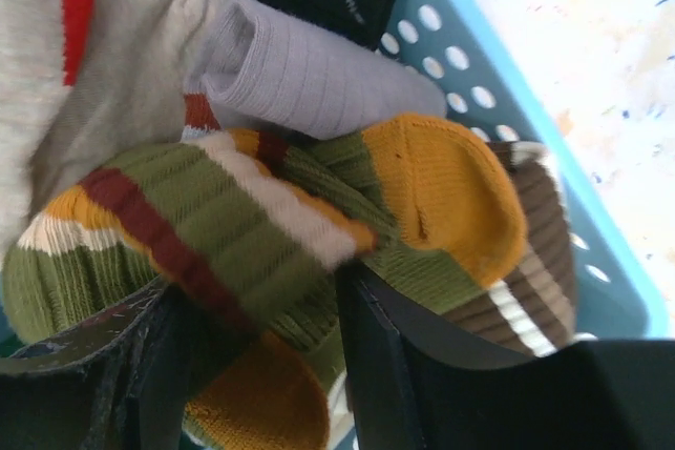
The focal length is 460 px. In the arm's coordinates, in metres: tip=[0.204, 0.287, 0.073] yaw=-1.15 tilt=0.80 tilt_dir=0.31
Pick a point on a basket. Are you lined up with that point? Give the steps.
Basket: at (468, 62)
Where the gripper would land if lowered vertically: (271, 263)
Offset right in the picture ≈ 0.058 m
Offset up in the picture ≈ 0.063 m
Picture right, in the arm's axes = (cos(yaw), sin(yaw)) = (cos(-1.15), sin(-1.15)) = (0.408, -0.913)
Picture up, in the arm's axes = (-sin(yaw), cos(yaw)) = (0.913, 0.408)
Move = offset right * picture right + offset up * picture up = 0.058 * (0.408, -0.913) + 0.063 * (0.913, 0.408) = (0.081, -0.027) m
New position = tip + move = (0.204, 0.287) + (0.081, -0.027) = (0.285, 0.260) m
Length of the move = sqrt(0.081^2 + (-0.027)^2) = 0.085 m
Lined up (within 0.02 m)? 0.085 >= 0.02, so no
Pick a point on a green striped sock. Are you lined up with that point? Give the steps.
Green striped sock: at (258, 209)
Where the gripper would land if lowered vertically: (271, 263)
Offset right in the picture ≈ -0.007 m
Offset up in the picture ≈ 0.022 m
Picture right, in the arm's axes = (cos(yaw), sin(yaw)) = (cos(-1.15), sin(-1.15)) = (0.408, -0.913)
Picture up, in the arm's axes = (-sin(yaw), cos(yaw)) = (0.913, 0.408)
Move = offset right * picture right + offset up * picture up = -0.007 * (0.408, -0.913) + 0.022 * (0.913, 0.408) = (0.017, 0.015) m
New position = tip + move = (0.204, 0.287) + (0.017, 0.015) = (0.221, 0.302) m
Length of the move = sqrt(0.017^2 + 0.015^2) = 0.023 m
Lined up (within 0.02 m)? 0.023 >= 0.02, so no
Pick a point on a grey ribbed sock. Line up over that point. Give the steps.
Grey ribbed sock: at (311, 76)
Where the gripper would land if lowered vertically: (271, 263)
Offset right in the picture ≈ 0.007 m
Offset up in the picture ≈ 0.055 m
Picture right, in the arm's axes = (cos(yaw), sin(yaw)) = (cos(-1.15), sin(-1.15)) = (0.408, -0.913)
Picture up, in the arm's axes = (-sin(yaw), cos(yaw)) = (0.913, 0.408)
Move = offset right * picture right + offset up * picture up = 0.007 * (0.408, -0.913) + 0.055 * (0.913, 0.408) = (0.053, 0.016) m
New position = tip + move = (0.204, 0.287) + (0.053, 0.016) = (0.257, 0.303) m
Length of the move = sqrt(0.053^2 + 0.016^2) = 0.055 m
Already lined up (within 0.02 m)? 0.055 >= 0.02, so no
